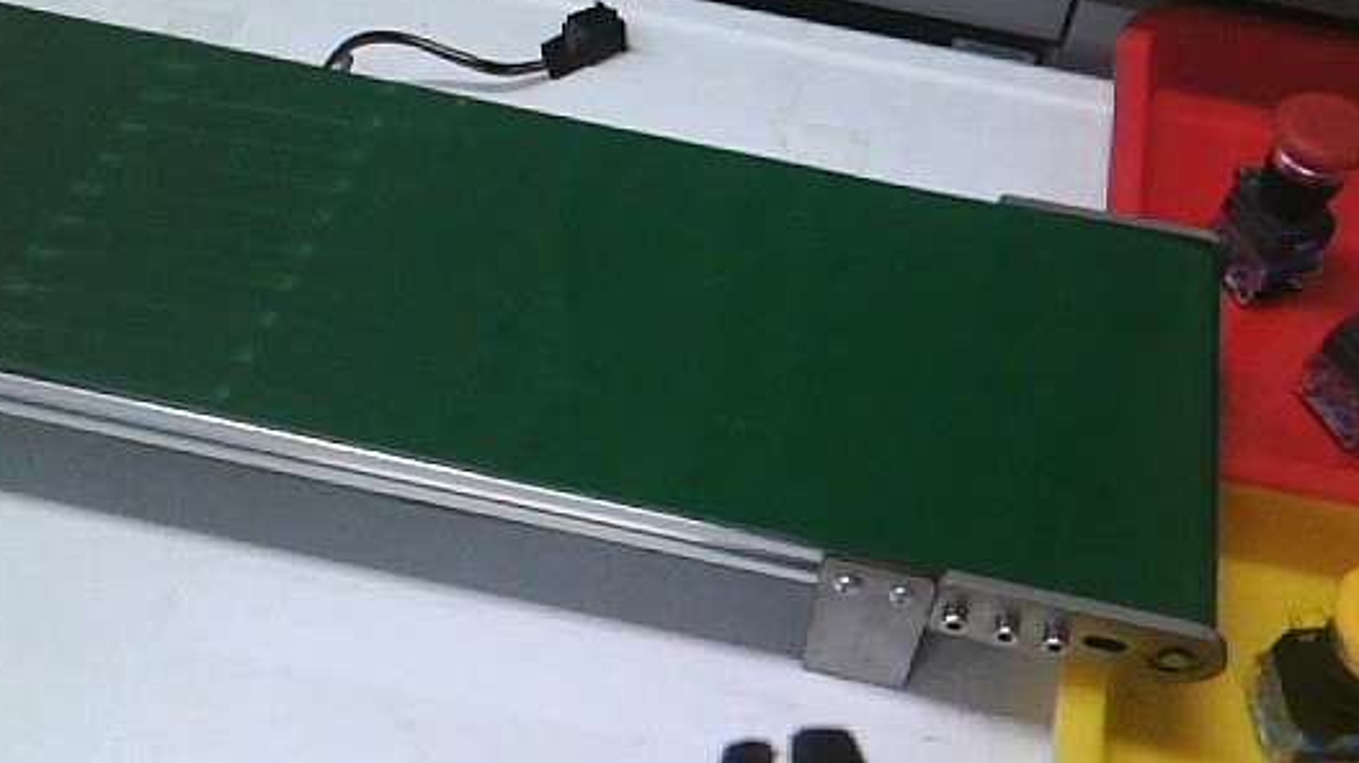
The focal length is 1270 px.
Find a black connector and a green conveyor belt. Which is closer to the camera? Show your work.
Black connector: pixel (594, 34), depth ≈ 55.6 cm
Green conveyor belt: pixel (829, 362), depth ≈ 38.9 cm
Compare the depths: 38.9 < 55.6
Answer: green conveyor belt
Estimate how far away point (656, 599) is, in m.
0.418
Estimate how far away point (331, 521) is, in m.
0.425
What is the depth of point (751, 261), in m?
0.409
